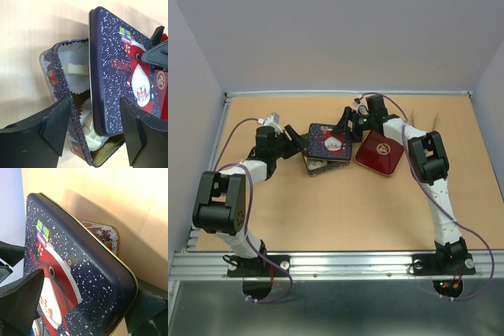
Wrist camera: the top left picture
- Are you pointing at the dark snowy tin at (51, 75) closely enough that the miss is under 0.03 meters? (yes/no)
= no
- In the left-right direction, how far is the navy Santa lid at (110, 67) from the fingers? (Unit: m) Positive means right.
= 0.019
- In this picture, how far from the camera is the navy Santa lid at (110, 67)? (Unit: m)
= 0.177
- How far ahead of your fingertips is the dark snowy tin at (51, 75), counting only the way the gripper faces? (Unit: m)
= 0.037
